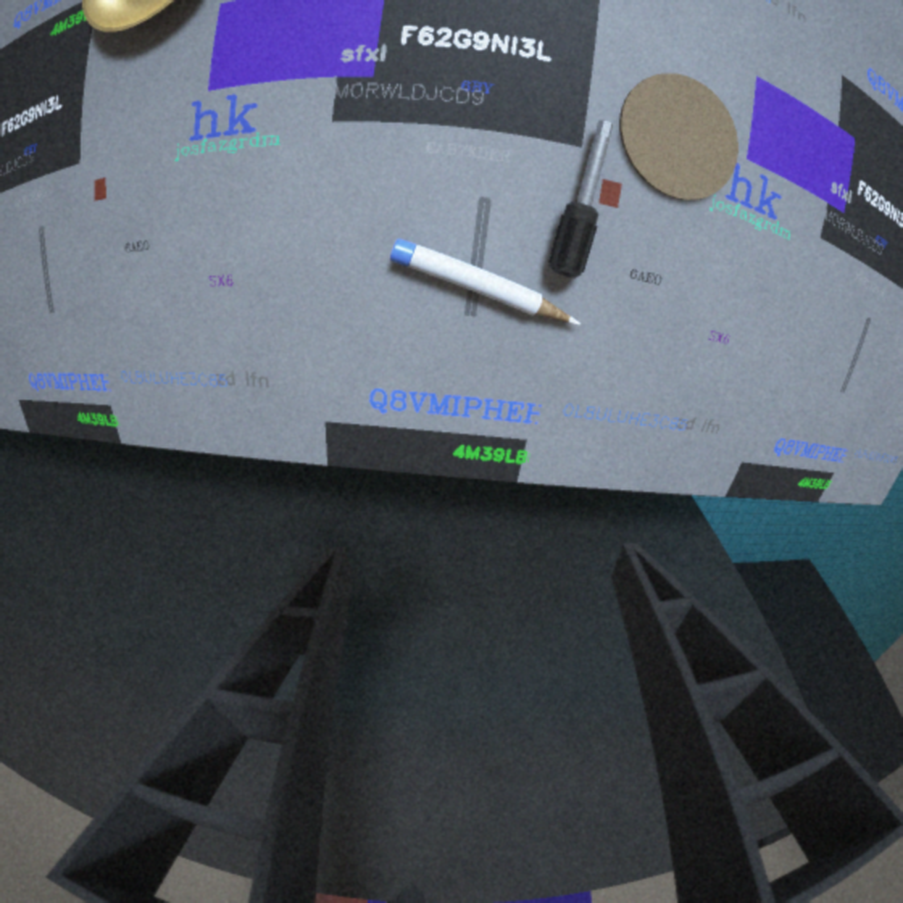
distance left right from fingers to the surface at 244,228?
1. right by 14 centimetres
2. left by 14 centimetres
2
Where is the coaster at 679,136 left-right relative to the gripper fingers, and how far?
1. left by 13 centimetres
2. right by 13 centimetres
2
How far should I advance the hand so its fingertips are level with the marker?
1. 19 centimetres
2. 27 centimetres
1
Is the target, the screwdriver, left or right of where the fingers are?
1. right
2. left
1
How far is the surface at 366,49 from the end effector fingertips?
1. 47 centimetres
2. 16 centimetres
3. 28 centimetres
4. 81 centimetres
3
